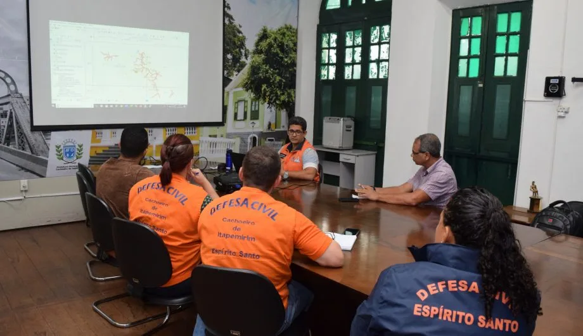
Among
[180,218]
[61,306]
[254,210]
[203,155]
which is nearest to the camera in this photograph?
[254,210]

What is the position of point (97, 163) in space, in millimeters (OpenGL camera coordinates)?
(-2118, 45, -5184)

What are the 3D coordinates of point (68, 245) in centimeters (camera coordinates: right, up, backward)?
(-209, -73, -446)

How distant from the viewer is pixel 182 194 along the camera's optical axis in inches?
93.5

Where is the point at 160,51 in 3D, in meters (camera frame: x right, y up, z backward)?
(-1.49, 1.32, -5.40)

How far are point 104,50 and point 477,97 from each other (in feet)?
13.1

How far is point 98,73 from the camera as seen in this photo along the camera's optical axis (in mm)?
5023

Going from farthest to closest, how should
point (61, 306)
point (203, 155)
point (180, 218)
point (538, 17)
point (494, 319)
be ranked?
point (203, 155)
point (538, 17)
point (61, 306)
point (180, 218)
point (494, 319)

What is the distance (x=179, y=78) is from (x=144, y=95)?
1.51 ft

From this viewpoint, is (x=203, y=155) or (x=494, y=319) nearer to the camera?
(x=494, y=319)

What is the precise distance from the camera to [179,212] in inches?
93.0

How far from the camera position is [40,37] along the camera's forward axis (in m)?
4.68

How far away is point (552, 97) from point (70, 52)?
4.63 m

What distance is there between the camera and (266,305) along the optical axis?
1784 millimetres

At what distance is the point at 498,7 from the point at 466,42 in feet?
1.52

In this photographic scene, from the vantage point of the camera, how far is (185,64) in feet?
18.4

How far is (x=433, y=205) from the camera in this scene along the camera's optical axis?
10.8 ft

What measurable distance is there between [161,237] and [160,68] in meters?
3.53

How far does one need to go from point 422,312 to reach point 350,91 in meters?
5.22

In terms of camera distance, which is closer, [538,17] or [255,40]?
[538,17]

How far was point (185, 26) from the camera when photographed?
5562 mm

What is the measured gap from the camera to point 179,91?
5613mm

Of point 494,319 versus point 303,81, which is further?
point 303,81
